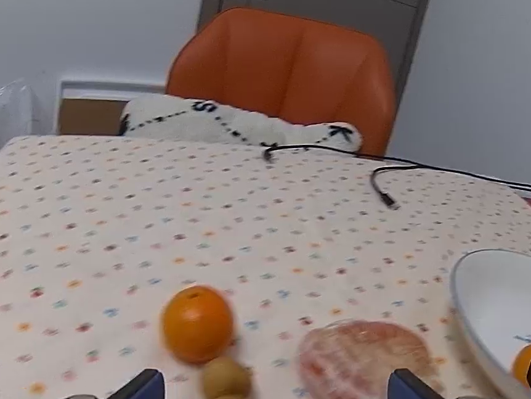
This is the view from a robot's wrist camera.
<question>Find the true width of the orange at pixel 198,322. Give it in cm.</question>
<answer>3.9</answer>
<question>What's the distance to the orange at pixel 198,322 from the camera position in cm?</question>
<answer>23.8</answer>
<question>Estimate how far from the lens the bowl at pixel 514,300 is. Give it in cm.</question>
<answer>35.5</answer>
